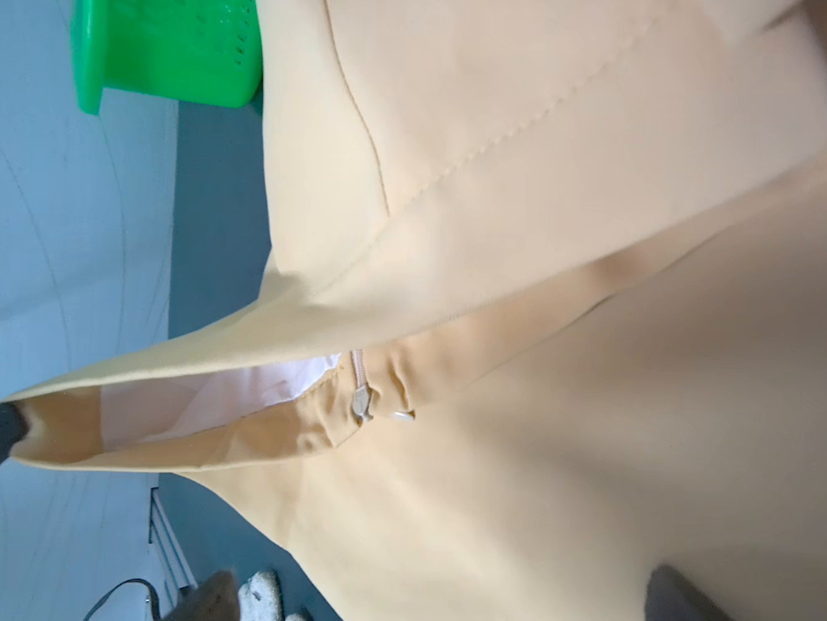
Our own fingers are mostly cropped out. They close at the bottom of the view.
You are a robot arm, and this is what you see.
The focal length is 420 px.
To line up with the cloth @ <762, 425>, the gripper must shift right.
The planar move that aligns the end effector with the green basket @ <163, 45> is 16.1 centimeters left and 13.0 centimeters up.
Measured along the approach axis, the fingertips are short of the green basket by 24.0 centimeters.
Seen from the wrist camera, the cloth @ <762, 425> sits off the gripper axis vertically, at 4.0 centimeters up.
